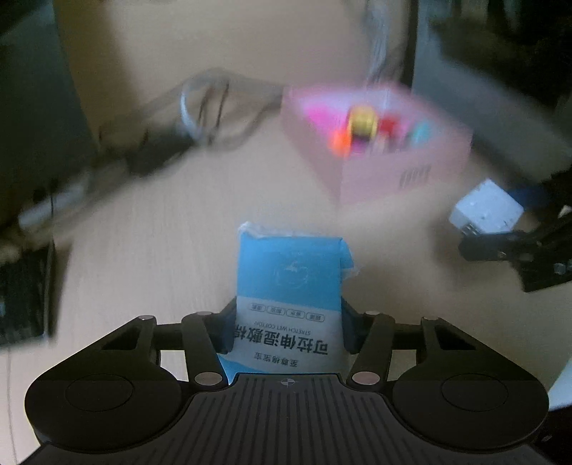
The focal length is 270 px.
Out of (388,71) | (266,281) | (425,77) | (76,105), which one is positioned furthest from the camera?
(388,71)

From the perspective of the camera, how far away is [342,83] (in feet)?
1.46

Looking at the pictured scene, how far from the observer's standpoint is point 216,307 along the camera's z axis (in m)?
0.21

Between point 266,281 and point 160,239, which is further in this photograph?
point 160,239

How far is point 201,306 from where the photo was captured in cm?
21.4

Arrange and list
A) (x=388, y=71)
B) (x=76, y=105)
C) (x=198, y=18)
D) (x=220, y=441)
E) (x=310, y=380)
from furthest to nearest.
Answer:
(x=388, y=71) > (x=198, y=18) > (x=76, y=105) > (x=310, y=380) > (x=220, y=441)

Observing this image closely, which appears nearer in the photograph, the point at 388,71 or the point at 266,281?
the point at 266,281

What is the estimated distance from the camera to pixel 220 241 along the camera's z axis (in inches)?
10.24

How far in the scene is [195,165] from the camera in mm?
357

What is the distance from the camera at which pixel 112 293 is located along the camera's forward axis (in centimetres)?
22.7

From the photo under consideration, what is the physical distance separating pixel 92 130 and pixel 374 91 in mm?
475

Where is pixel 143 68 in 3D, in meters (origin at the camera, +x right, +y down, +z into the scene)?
(-0.218, -0.253, 0.308)

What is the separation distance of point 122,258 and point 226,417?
0.880ft

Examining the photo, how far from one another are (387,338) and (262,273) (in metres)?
0.07

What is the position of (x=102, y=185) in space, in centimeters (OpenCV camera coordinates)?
(-29.5, -7.7, 35.3)

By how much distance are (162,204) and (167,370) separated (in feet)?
0.67

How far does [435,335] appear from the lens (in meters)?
0.07

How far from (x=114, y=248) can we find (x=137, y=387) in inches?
10.71

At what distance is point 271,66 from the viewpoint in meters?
0.38

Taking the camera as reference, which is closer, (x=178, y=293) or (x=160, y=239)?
(x=178, y=293)

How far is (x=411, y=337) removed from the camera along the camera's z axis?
0.09 m

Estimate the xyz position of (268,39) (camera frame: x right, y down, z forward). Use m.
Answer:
(-0.027, -0.313, 0.347)

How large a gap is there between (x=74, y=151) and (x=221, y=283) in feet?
0.80
